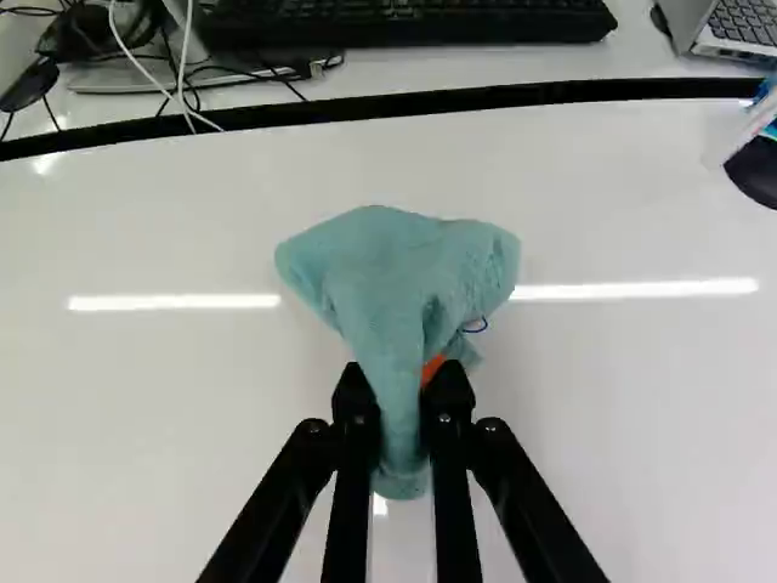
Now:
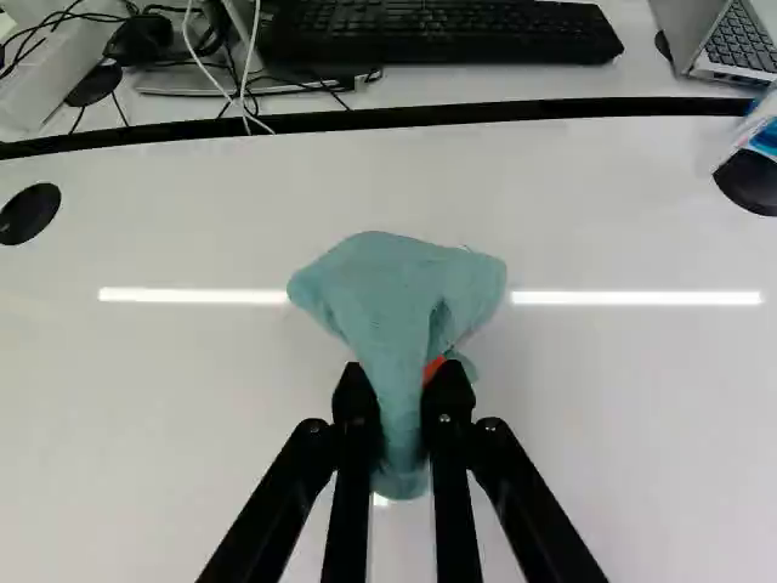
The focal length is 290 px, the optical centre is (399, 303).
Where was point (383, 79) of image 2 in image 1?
[344, 65]
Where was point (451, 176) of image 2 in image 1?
[423, 175]
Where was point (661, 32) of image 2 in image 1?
[657, 6]
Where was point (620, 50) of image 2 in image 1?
[613, 26]
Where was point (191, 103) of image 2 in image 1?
[131, 101]
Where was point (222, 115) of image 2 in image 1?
[161, 113]
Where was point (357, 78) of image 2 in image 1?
[313, 64]
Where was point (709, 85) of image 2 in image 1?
[715, 63]
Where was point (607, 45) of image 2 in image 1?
[598, 20]
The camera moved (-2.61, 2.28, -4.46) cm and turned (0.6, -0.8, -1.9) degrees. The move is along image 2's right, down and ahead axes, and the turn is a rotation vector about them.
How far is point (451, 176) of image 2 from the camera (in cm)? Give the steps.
Same point in image 1: (423, 175)
Lens distortion: small
Without the rotation = (423, 175) rotated by (-0.6, 0.8, 1.9) degrees = (431, 179)
Shift in x = 431 − 451 = -20 px
Pixels from centre = 431 − 399 = 32 px
Depth = (focal length × move right − pixels from centre × move ahead) / shift = (290 × (-2.61) − 32 × (-4.46)) / (-20) = (-756.9 − (-142.72)) / (-20) = -614.18 / (-20) = 30.7 cm
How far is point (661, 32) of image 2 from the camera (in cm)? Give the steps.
Same point in image 1: (657, 6)
Lens distortion: too large to triangulate
Depth ≈ 37.1 cm
